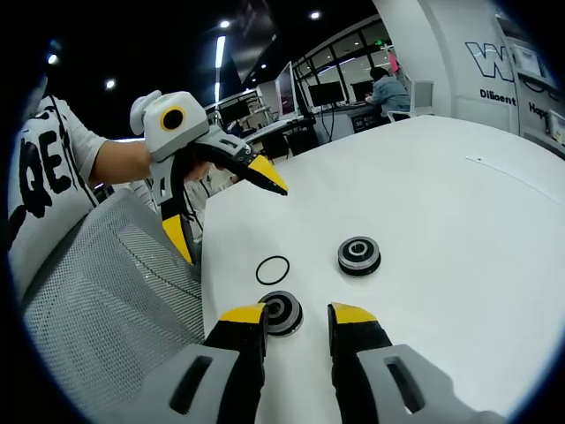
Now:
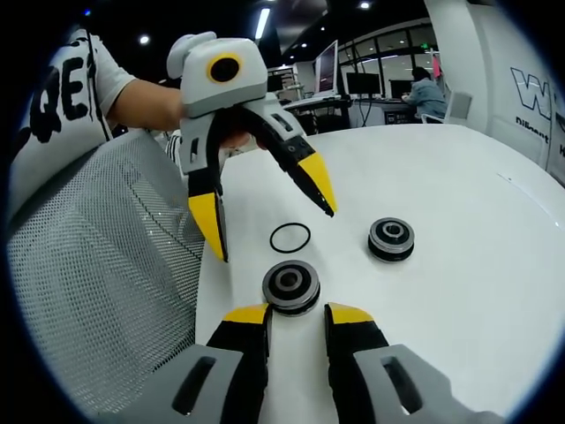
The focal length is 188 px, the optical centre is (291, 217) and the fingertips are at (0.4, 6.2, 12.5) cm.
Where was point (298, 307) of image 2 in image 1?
[284, 329]
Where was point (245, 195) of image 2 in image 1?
[229, 234]
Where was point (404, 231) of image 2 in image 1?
[369, 247]
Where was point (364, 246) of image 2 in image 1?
[336, 267]
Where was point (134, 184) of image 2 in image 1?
[129, 243]
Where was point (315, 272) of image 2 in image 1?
[295, 299]
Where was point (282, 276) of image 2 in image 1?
[268, 305]
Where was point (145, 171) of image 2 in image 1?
[136, 229]
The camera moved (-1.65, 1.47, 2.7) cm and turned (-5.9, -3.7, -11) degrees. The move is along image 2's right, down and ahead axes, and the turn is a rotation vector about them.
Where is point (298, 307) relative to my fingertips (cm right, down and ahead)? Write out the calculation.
Match in image 1: (284, 329)
Lens distortion: too large to triangulate
Estimated depth ≈ 11.5 cm
Right of the camera ≈ 0.5 cm
Down from the camera ≈ 6.0 cm
Offset = (right, down, depth) - fingertips = (0.5, 6.0, 11.5) - (0.4, 6.2, 12.5) = (0.1, -0.2, -1.0) cm
If I closed now, would that point be between the fingertips? yes
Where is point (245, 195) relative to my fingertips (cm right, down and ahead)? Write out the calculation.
Match in image 1: (229, 234)
Lens distortion: small
Without the rotation = (229, 234) rotated by (5.9, 3.7, 11) degrees = (242, 204)
Parallax in y = 204 - 195 = 9 px, too small to triangulate
Estimated depth ≈ 29.1 cm
Right of the camera = (x - centre x) * depth / focal length = (245 - 291) * 29.1 / 188 = -7.1 cm
Down from the camera = (y - centre y) * depth / focal length = (195 - 217) * 29.1 / 188 = -3.4 cm
Offset = (right, down, depth) - fingertips = (-7.1, -3.4, 29.1) - (0.4, 6.2, 12.5) = (-7.5, -9.6, 16.6) cm
If I closed now, would that point be between the fingertips? no
